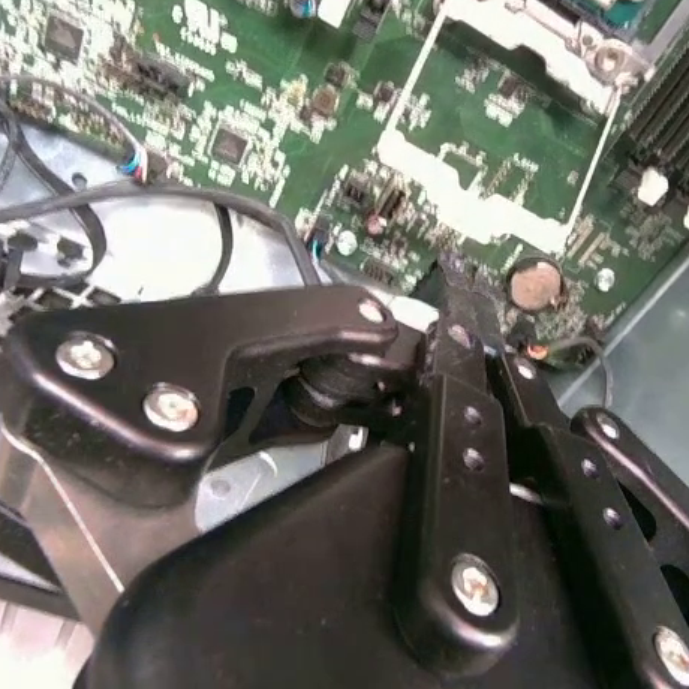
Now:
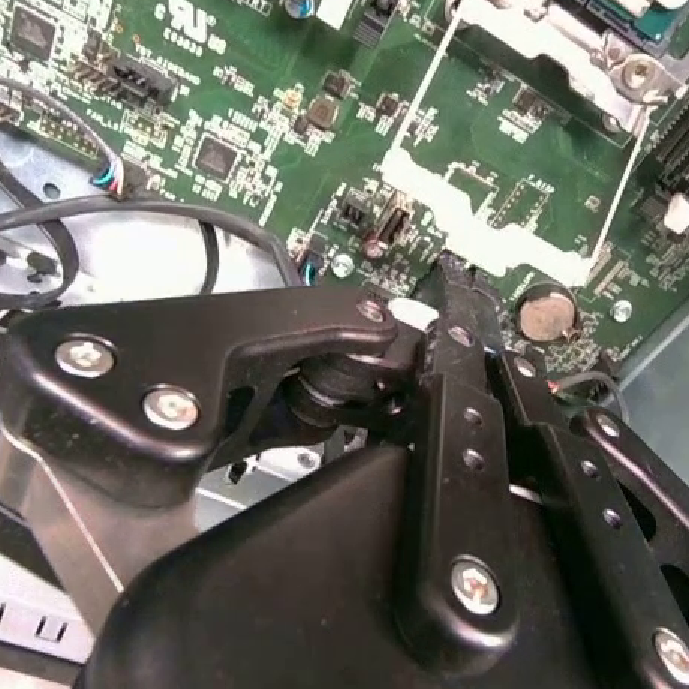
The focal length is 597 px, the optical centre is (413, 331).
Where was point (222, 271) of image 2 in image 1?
[236, 252]
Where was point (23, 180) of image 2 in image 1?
[54, 170]
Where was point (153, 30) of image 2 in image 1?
[171, 29]
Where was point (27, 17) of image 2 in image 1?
[59, 22]
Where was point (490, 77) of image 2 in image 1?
[476, 64]
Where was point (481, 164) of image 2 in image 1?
[470, 144]
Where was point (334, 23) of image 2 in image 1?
[334, 21]
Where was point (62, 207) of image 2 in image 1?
[90, 193]
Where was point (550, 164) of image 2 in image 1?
[533, 143]
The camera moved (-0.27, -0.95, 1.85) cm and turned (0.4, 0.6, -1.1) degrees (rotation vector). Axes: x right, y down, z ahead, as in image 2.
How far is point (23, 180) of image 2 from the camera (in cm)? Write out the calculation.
In image 1: (54, 170)
Lens distortion: small
Without the rotation = (54, 170) rotated by (-0.4, -0.6, 1.1) degrees = (49, 167)
Disparity in x = 49 − 23 = 26 px
Pixels from centre = 49 − 413 = -364 px
Depth = (focal length × move right − pixels from centre × move ahead) ÷ disparity = (597 × (-0.27) − (-364) × 1.85) ÷ 26 = (-161.19 − (-673.4)) ÷ 26 = 512.21 ÷ 26 = 19.7 cm
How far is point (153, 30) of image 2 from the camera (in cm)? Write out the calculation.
In image 1: (171, 29)
Lens distortion: small
Without the rotation = (171, 29) rotated by (-0.4, -0.6, 1.1) degrees = (170, 28)
Disparity in x = 170 − 153 = 17 px
Pixels from centre = 170 − 413 = -243 px
Depth = (focal length × move right − pixels from centre × move ahead) ÷ disparity = (597 × (-0.27) − (-243) × 1.85) ÷ 17 = (-161.19 − (-449.55)) ÷ 17 = 288.36 ÷ 17 = 17.0 cm
